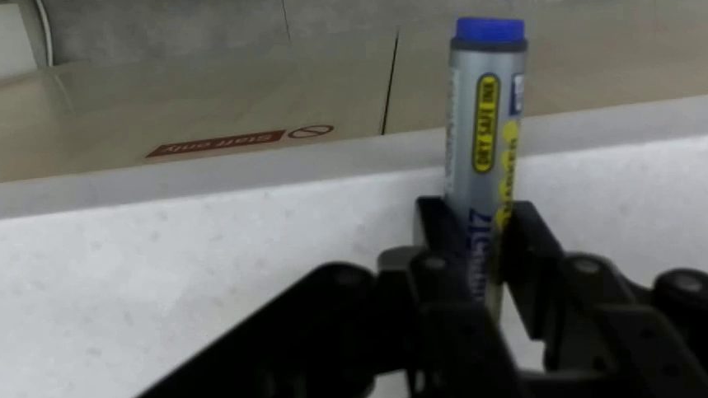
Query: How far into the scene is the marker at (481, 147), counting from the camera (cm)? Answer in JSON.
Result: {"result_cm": 14.9}
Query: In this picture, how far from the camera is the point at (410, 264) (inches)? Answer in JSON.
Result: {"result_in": 5.1}
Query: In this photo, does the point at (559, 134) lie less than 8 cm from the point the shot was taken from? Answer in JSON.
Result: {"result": false}
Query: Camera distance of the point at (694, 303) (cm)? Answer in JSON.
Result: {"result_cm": 11.4}
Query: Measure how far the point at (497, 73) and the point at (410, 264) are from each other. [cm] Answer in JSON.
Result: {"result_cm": 5.1}
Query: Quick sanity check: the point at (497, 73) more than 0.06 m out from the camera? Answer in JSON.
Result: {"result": true}
